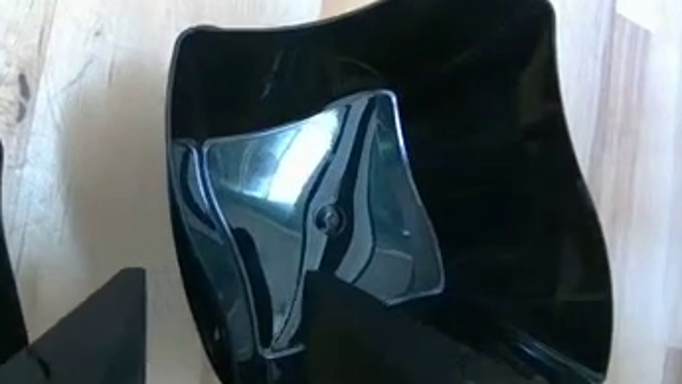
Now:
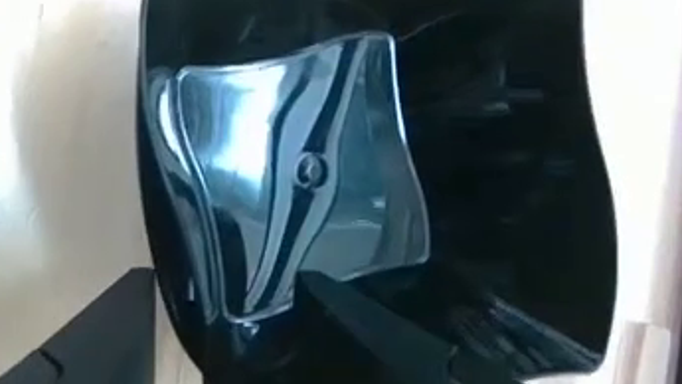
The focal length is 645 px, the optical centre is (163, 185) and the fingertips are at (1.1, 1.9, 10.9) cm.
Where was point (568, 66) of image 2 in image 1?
[548, 110]
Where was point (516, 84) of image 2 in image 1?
[504, 129]
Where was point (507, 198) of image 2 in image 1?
[507, 232]
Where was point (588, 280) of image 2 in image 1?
[586, 302]
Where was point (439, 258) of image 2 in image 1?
[454, 288]
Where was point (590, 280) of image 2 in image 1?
[588, 302]
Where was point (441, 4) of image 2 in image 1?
[435, 64]
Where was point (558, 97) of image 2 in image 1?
[542, 139]
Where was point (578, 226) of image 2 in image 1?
[573, 254]
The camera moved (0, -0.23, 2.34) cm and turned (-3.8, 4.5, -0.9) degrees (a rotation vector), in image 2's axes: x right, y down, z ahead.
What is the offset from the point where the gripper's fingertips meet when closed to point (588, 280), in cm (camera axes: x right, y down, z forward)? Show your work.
Match in image 1: (586, 302)
Lens distortion: small
Without the rotation = (586, 302) rotated by (3.8, -4.5, 0.9) degrees = (512, 260)
Disparity in x = 512 - 588 = -76 px
Pixels from centre = 512 - 163 = 349 px
Depth = (focal length * move right - pixels from centre * move ahead) / disparity = (645 * 0 - 349 * 2.34) / (-76) = (0 - 816.66) / (-76) = -816.66 / (-76) = 10.7 cm
Right of the camera = (x - centre x) * depth / focal length = (588 - 163) * 10.7 / 645 = 7.1 cm
Down from the camera = (y - centre y) * depth / focal length = (280 - 185) * 10.7 / 645 = 1.6 cm
From the fingertips = (right, down, depth) - fingertips = (7.1, 1.6, 10.7) - (1.1, 1.9, 10.9) = (6.0, -0.3, -0.2) cm
Is that point where the fingertips would close? no
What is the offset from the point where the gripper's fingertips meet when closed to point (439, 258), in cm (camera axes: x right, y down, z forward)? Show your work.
Match in image 1: (454, 288)
Lens distortion: small
Without the rotation = (454, 288) rotated by (3.8, -4.5, 0.9) degrees = (392, 246)
Disparity in x = 392 - 439 = -47 px
Pixels from centre = 392 - 163 = 229 px
Depth = (focal length * move right - pixels from centre * move ahead) / disparity = (645 * 0 - 229 * 2.34) / (-47) = (0 - 535.86) / (-47) = -535.86 / (-47) = 11.4 cm
Right of the camera = (x - centre x) * depth / focal length = (439 - 163) * 11.4 / 645 = 4.9 cm
Down from the camera = (y - centre y) * depth / focal length = (258 - 185) * 11.4 / 645 = 1.3 cm
From the fingertips = (right, down, depth) - fingertips = (4.9, 1.3, 11.4) - (1.1, 1.9, 10.9) = (3.8, -0.6, 0.5) cm
Is that point where the fingertips would close? maybe
